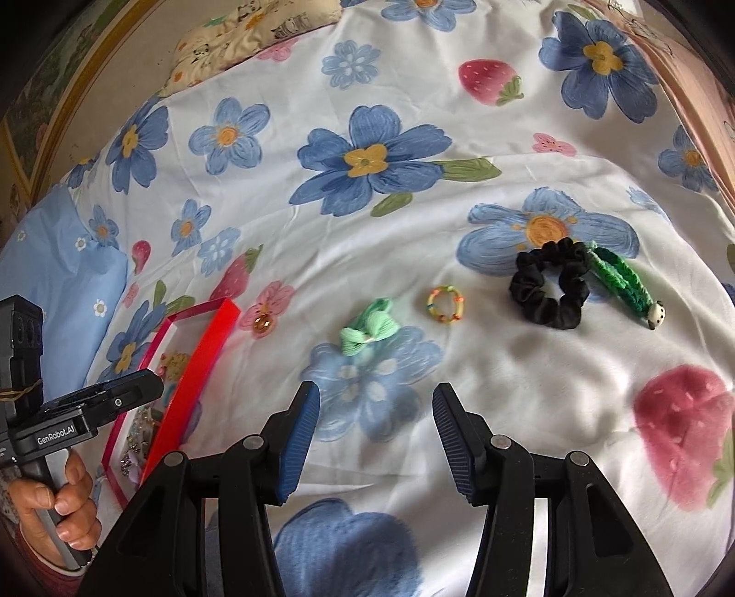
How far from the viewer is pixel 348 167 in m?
0.443

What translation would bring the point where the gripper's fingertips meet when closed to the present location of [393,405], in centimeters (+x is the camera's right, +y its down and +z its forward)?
(1.3, 2.4, 5.4)

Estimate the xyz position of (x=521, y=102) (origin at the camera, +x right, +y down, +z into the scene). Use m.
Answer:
(0.265, -0.380, 0.345)

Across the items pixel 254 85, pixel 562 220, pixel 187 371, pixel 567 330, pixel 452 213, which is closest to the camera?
pixel 567 330

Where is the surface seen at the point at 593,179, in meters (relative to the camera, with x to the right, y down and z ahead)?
(0.291, -0.179, 0.256)

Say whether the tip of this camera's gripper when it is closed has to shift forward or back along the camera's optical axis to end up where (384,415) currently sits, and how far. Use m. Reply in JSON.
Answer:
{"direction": "forward", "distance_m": 0.052}

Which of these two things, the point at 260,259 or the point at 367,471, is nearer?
the point at 367,471

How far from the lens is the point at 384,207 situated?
1.120 feet

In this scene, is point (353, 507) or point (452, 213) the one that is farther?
point (452, 213)

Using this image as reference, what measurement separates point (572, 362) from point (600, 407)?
36 mm

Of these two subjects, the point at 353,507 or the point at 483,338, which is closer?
the point at 353,507

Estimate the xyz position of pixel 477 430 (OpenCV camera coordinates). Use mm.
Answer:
(35, 38, 83)

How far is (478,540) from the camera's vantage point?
96 mm

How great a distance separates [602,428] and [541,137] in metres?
0.444

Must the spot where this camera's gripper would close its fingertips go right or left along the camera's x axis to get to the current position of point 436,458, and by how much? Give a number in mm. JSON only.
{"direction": "right", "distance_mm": 36}

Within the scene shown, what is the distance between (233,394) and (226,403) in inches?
0.49

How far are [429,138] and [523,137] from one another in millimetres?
157

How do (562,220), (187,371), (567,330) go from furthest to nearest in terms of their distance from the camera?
(187,371) > (562,220) > (567,330)

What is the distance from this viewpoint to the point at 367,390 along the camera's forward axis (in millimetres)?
198

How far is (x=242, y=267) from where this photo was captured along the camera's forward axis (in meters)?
0.398

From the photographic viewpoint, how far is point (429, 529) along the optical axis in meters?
0.113

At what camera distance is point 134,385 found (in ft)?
0.453

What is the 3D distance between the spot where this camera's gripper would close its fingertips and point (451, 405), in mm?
42

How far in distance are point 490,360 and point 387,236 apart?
6.86 inches

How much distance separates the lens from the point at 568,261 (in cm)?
16.4

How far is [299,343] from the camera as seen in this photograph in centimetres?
25.2

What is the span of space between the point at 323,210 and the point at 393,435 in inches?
13.35
